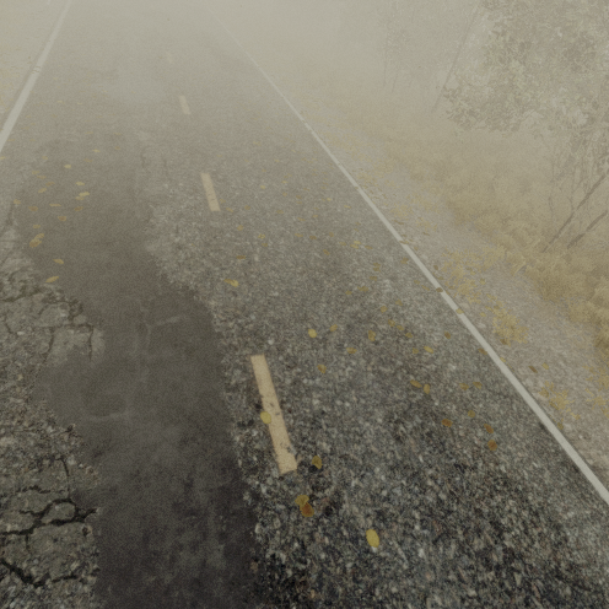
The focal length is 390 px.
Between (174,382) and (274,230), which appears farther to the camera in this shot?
(274,230)

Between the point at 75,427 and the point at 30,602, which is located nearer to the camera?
the point at 30,602

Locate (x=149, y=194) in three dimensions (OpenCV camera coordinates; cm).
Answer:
(-282, -204, 742)

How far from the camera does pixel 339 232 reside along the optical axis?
7.71m

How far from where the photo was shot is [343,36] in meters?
24.1

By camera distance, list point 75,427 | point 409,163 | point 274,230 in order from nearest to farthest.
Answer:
point 75,427
point 274,230
point 409,163

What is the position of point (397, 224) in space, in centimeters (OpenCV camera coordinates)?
(216, -187, 882)

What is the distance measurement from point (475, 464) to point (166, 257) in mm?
5123

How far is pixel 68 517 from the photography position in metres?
3.58

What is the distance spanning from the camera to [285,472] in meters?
4.06

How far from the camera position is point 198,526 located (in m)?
3.63

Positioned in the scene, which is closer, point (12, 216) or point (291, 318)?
point (291, 318)

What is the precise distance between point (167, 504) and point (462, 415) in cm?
348

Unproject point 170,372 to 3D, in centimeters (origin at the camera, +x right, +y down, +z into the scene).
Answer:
(-152, 77, 472)

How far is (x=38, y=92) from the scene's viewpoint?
400 inches

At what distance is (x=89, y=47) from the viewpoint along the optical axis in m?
13.7

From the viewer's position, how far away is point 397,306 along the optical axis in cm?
635

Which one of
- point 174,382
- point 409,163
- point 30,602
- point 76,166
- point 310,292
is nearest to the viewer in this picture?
point 30,602

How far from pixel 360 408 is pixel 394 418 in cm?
43

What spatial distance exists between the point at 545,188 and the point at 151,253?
11.8 m

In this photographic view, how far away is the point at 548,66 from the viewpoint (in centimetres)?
1039

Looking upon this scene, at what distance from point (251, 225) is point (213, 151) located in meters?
3.15

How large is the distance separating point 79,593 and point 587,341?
797cm
